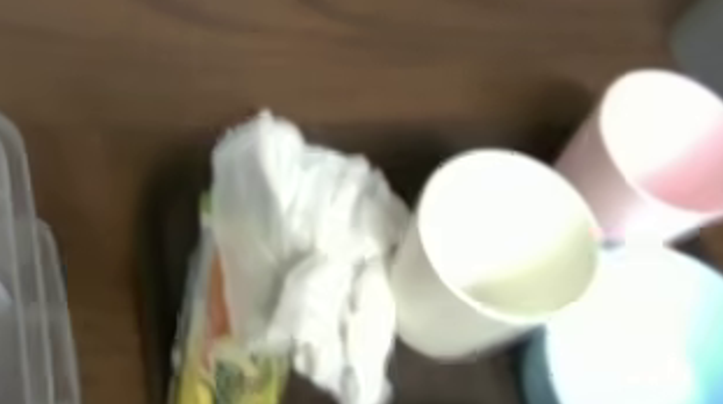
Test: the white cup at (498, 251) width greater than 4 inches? nope
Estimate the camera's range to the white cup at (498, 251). approximately 13.1 inches
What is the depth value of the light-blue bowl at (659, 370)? approximately 14.8 inches
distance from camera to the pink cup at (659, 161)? approximately 14.5 inches
